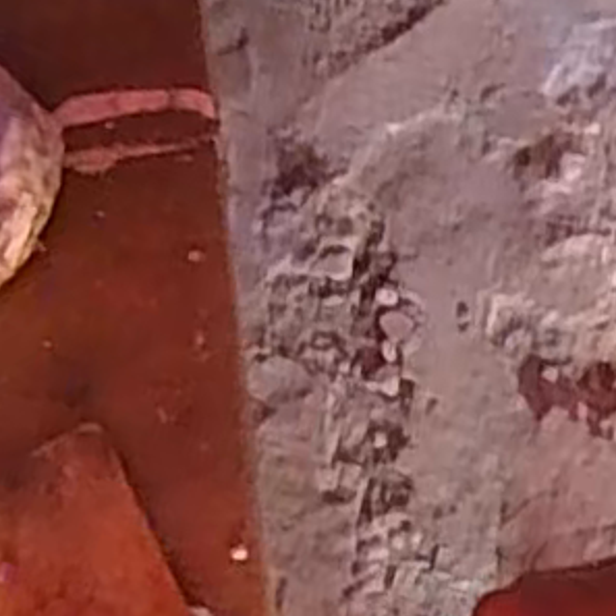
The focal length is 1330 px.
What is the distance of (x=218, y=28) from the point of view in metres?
1.574

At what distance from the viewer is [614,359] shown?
1.410m

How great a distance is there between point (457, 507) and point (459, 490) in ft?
0.060

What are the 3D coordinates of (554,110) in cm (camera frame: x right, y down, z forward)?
(28.5, -22.7, 151.3)

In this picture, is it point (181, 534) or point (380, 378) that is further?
point (380, 378)

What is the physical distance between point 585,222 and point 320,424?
0.371 metres

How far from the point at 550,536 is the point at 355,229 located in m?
0.389

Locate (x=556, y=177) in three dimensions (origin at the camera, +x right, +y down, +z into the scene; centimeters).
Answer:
(28.1, -14.7, 148.6)

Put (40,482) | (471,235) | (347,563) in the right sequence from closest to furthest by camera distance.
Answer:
(40,482) < (347,563) < (471,235)

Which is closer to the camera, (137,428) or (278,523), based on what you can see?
(137,428)

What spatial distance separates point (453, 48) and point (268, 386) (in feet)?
1.506

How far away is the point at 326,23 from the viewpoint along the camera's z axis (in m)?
1.570

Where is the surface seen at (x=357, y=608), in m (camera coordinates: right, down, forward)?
(0.049, 0.290, 1.327)

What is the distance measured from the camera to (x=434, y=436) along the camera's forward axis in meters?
1.397

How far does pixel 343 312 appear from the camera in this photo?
4.756 ft

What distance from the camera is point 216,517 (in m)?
0.615

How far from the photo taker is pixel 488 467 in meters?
1.378

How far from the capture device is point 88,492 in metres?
0.608

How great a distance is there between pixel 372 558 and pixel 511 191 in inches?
17.16

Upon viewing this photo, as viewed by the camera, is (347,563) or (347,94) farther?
(347,94)

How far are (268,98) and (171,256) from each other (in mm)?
890

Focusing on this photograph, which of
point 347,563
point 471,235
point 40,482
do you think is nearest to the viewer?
point 40,482

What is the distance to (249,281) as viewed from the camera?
4.756 ft
